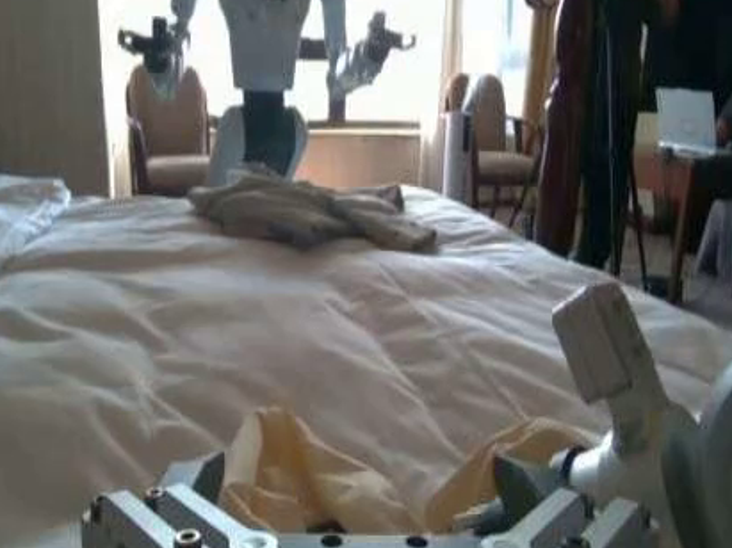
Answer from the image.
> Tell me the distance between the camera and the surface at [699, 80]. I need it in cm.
382
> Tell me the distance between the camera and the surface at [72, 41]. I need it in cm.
297
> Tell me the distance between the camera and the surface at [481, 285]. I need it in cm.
94
